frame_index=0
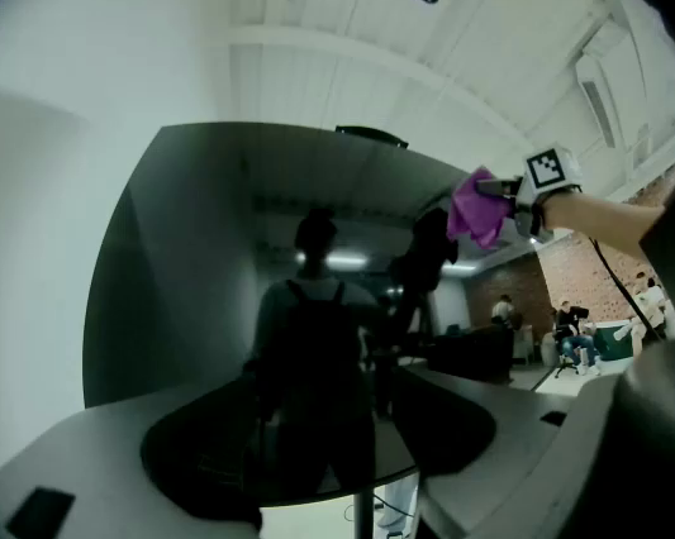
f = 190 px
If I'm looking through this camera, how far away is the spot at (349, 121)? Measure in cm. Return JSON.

{"result_cm": 143}

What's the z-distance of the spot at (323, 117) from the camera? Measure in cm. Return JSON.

{"result_cm": 137}

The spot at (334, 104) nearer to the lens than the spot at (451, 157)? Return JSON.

{"result": true}

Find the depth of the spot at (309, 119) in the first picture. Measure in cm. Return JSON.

{"result_cm": 137}

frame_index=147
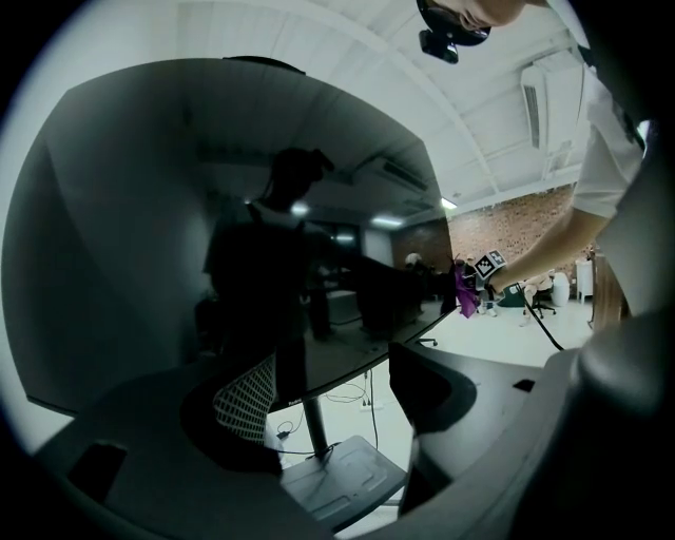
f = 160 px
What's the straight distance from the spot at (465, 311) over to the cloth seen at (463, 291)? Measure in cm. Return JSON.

{"result_cm": 7}

